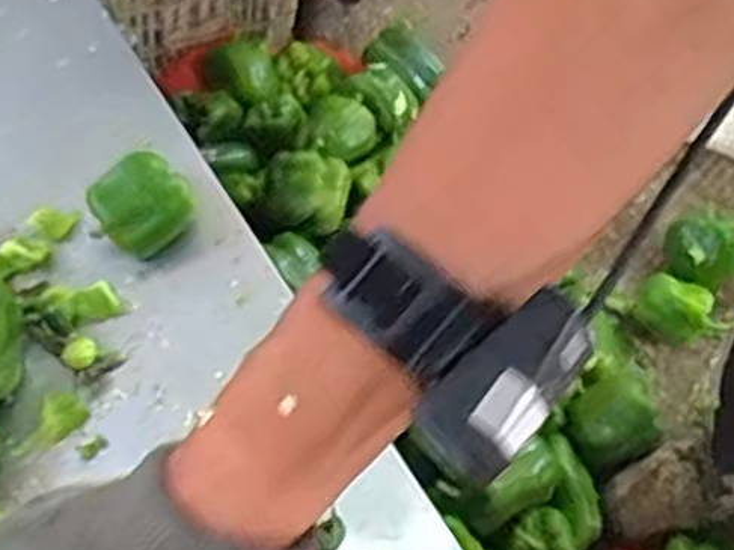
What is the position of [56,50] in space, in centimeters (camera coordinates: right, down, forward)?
(-30.4, -22.0, 91.3)

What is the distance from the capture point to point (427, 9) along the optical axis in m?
1.432

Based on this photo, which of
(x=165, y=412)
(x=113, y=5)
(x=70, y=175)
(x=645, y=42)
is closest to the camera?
(x=645, y=42)

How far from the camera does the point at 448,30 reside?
55.54 inches

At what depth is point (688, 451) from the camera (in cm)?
98.5

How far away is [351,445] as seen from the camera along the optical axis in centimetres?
34.1

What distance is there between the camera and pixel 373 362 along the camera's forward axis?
1.089ft

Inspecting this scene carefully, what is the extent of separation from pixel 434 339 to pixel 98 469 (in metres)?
0.458

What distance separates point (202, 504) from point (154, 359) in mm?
444

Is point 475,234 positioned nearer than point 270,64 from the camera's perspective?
Yes

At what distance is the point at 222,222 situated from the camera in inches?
31.77

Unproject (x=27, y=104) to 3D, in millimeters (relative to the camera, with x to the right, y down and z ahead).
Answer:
(-324, -163, 891)

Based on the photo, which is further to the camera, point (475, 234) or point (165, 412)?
point (165, 412)

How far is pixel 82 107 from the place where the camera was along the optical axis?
0.925m

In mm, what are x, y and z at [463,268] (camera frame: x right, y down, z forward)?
(34, -2, 334)

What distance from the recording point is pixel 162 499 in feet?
1.063

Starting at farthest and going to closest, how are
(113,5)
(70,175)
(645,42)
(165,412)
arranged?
(113,5), (70,175), (165,412), (645,42)

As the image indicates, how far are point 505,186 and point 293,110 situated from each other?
35.22 inches

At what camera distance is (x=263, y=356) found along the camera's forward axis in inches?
13.24

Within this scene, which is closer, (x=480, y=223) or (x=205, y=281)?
(x=480, y=223)

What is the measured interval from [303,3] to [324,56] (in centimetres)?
10.2

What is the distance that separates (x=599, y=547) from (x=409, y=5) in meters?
0.859

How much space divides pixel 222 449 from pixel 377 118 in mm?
877
